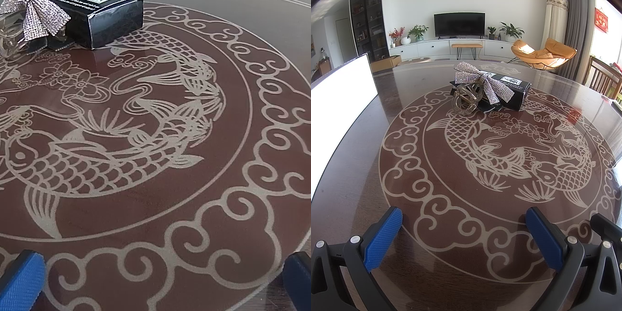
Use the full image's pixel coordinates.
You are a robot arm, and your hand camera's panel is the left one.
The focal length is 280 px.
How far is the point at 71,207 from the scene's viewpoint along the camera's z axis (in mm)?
128

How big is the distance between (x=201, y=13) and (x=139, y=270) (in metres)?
0.260

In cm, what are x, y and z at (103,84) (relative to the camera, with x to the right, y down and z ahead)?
(-3.6, -4.9, 18.8)

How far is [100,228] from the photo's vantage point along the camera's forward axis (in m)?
0.121

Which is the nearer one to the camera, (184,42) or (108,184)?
(108,184)

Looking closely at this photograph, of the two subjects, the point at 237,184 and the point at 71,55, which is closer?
the point at 237,184

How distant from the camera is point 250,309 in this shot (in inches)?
3.79

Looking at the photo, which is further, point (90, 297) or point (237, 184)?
point (237, 184)

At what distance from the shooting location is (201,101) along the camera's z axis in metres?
0.174

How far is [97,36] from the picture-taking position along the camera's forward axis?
21.3 cm

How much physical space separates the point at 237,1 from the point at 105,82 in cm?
22.2

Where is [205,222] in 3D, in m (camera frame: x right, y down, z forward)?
(0.022, 0.030, 0.122)

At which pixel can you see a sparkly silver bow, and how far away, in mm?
[38, 11], 194 mm

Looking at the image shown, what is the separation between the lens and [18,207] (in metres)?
0.128

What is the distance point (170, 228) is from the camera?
121 mm

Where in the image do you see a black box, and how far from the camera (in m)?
(107, 15), 0.206 m

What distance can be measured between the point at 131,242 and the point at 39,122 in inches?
3.88

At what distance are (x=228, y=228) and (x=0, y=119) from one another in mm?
158

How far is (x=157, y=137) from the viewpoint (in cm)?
15.5
